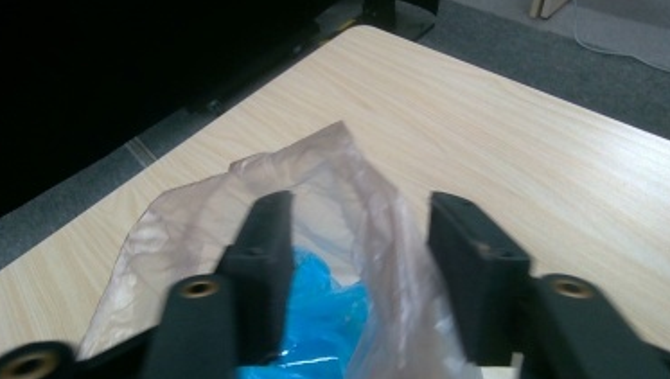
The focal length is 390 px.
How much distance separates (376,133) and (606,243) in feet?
0.66

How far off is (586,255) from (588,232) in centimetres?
2.0

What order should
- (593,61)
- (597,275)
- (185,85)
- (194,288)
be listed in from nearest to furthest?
(194,288) → (597,275) → (185,85) → (593,61)

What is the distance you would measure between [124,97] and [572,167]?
103.3cm

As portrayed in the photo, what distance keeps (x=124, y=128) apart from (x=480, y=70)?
38.33 inches

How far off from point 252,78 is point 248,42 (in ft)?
0.42

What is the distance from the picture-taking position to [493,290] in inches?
2.87

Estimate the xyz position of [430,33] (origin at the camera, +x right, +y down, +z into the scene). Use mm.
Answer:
(372, -612, 1545)

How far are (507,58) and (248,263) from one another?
5.032 ft

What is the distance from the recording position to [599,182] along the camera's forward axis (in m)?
0.30

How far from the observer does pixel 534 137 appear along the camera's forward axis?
0.34 meters

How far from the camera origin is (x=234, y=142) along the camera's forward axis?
0.40 m

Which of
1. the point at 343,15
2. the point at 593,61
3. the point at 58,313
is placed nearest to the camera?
the point at 58,313

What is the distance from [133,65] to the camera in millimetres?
971

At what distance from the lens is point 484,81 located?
1.291 ft

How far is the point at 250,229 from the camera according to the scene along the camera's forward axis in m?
0.08

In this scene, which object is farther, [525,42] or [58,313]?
[525,42]

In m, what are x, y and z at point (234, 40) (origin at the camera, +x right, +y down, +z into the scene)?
(-0.298, -0.441, 1.151)

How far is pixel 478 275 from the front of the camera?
75 mm

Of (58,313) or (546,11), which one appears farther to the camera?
(546,11)

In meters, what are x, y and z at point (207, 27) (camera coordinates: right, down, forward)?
(-0.349, -0.442, 1.060)

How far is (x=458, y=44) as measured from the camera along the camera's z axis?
1477 millimetres

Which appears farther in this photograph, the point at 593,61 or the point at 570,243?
the point at 593,61
